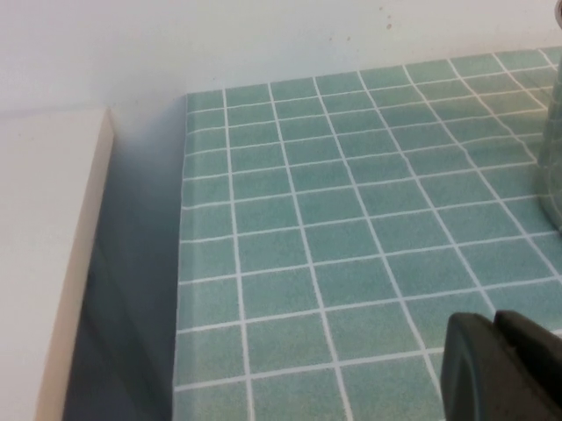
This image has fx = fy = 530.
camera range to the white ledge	15.9 inches.
